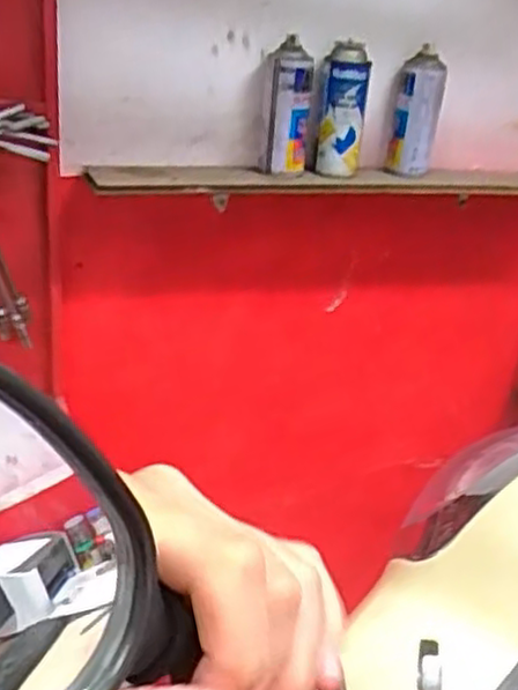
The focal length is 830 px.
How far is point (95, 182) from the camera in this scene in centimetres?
107.2

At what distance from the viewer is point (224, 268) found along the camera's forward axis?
4.107 ft

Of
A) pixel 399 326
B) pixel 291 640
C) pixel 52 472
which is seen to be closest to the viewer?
pixel 291 640

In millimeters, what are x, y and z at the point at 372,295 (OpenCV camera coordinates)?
(186, -81, 1354)

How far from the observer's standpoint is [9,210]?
1079mm

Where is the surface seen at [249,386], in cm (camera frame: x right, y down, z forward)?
(-1.7, 7.2, 143.1)

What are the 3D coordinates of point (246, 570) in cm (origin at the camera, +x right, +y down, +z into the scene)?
(-0.3, 5.4, 19.7)

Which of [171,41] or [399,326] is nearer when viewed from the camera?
[171,41]

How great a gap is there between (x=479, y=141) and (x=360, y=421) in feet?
1.720

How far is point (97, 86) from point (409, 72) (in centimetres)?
43.7

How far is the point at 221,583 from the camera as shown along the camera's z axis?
194 mm

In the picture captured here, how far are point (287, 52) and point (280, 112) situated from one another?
0.258ft

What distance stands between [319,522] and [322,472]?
109mm

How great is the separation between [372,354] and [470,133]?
15.64 inches

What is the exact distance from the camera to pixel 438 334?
142.9 cm

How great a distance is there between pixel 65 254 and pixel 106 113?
0.213 meters

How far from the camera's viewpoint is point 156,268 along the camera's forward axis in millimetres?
1221

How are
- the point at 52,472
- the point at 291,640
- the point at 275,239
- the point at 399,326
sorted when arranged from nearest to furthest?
the point at 291,640, the point at 52,472, the point at 275,239, the point at 399,326

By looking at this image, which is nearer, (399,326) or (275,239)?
(275,239)

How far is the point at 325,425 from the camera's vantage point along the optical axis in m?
1.496

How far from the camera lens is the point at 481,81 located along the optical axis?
1.314m

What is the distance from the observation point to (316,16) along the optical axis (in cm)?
111.0

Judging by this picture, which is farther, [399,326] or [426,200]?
[399,326]
